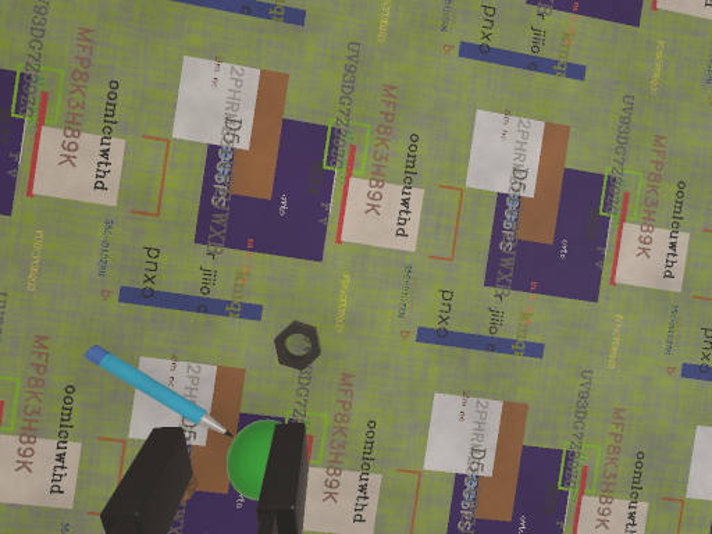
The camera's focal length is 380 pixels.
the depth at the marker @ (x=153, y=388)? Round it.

0.29 m

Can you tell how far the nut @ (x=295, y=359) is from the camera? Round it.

0.29 m

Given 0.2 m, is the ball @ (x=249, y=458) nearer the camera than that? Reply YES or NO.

NO

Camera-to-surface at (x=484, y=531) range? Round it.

0.32 m

